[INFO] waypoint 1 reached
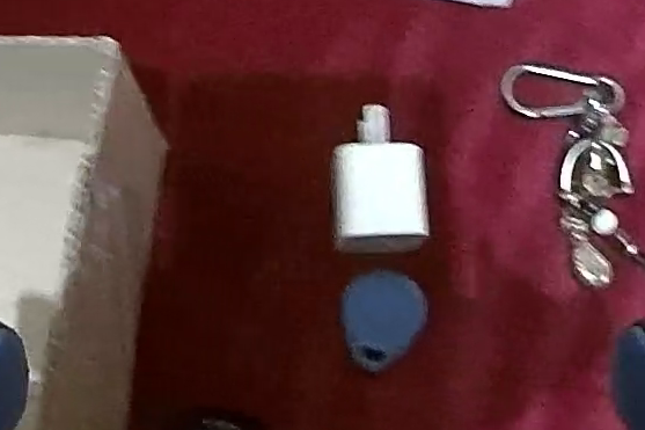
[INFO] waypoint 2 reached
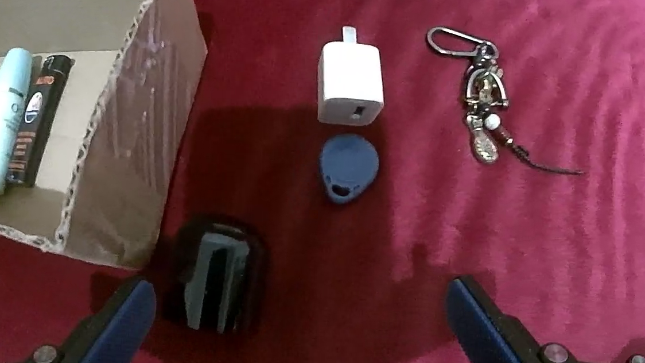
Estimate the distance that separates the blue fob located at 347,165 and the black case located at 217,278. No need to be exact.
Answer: 8 cm.
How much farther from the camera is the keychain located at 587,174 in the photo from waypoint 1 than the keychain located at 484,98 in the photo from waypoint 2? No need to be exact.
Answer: 7 cm.
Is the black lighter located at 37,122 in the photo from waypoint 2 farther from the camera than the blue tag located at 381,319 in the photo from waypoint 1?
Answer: No.
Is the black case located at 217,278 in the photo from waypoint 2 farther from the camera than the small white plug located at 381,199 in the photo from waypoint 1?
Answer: No.
